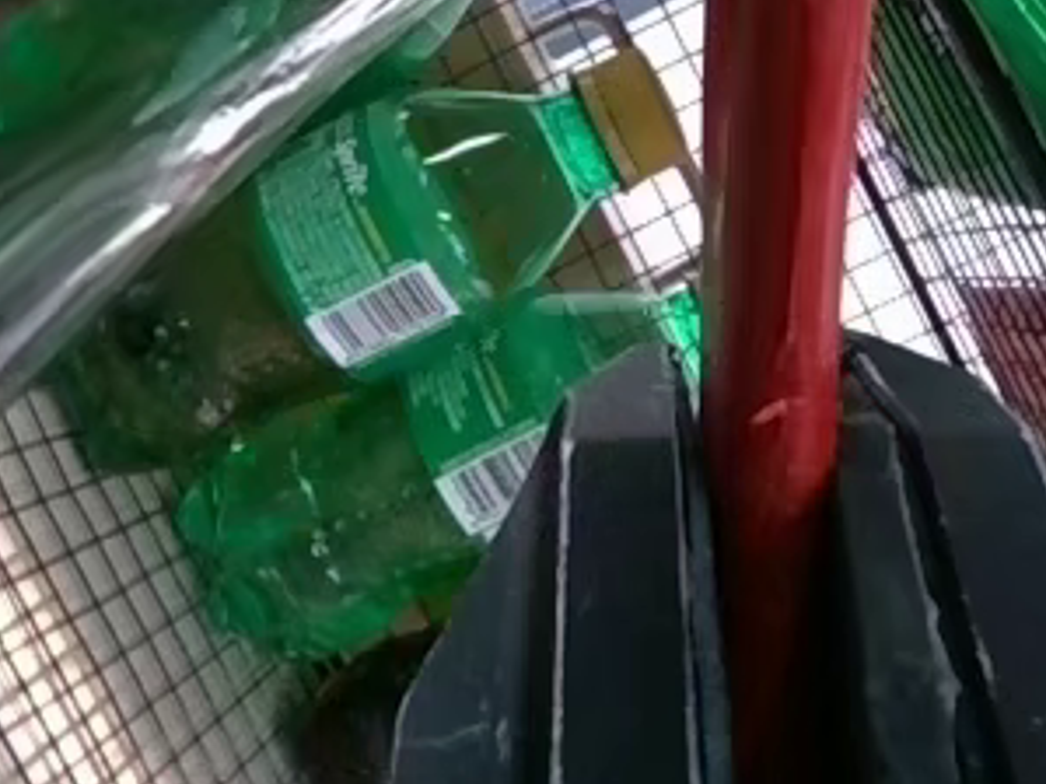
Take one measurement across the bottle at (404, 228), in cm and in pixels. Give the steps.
Actual size: about 15.6 cm
Edges: (69, 396), (663, 99)
Size in pixels = sqrt((663 - 69)^2 + (396 - 99)^2) = 664 px
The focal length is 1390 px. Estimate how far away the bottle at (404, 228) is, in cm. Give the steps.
Distance from the camera = focal length * actual size / size in pixels = 1390 * 15.6 / 664 = 32.7 cm
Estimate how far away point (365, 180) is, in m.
0.318
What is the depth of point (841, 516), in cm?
7.3
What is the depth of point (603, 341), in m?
0.336
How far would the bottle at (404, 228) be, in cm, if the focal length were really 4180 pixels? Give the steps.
Distance from the camera = focal length * actual size / size in pixels = 4180 * 15.6 / 664 = 98.2 cm
